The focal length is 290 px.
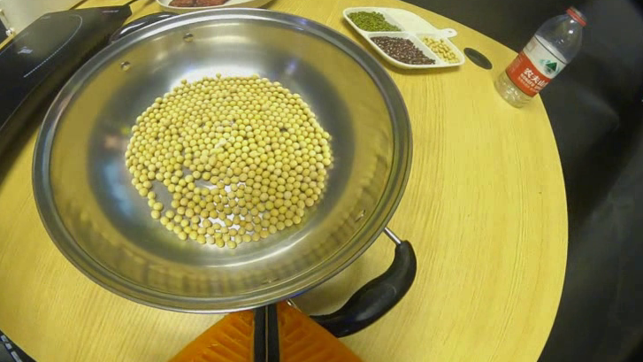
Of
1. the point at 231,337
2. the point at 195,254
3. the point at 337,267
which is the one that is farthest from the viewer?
the point at 195,254

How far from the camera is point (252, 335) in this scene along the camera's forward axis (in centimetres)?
10.0

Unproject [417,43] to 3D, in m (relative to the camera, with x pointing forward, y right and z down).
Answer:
(0.351, 0.147, -0.220)

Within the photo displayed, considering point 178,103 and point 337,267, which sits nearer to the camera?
point 337,267

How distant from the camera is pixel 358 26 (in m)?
0.345

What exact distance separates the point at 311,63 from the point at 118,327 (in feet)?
0.944

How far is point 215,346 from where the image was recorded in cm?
8.9

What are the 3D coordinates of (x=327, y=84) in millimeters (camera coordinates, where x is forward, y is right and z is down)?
(219, 7, -88)

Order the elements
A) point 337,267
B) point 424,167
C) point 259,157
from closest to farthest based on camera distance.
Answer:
point 337,267 → point 259,157 → point 424,167

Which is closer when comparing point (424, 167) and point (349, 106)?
point (349, 106)

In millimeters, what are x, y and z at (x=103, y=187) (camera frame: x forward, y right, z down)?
(161, -157, 5)

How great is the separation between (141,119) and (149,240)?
0.119 meters

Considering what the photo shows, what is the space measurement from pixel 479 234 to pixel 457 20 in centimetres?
52.9

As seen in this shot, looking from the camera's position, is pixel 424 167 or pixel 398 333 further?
pixel 424 167

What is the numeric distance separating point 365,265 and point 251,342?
0.423 feet

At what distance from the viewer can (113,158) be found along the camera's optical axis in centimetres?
17.6

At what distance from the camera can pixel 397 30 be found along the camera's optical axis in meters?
0.360

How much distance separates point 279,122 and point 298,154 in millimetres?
36

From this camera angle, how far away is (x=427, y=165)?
263 millimetres

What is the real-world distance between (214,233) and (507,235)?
276mm

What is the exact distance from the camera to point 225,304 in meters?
0.109

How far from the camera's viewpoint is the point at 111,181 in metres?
0.168

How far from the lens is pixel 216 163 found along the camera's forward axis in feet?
0.647
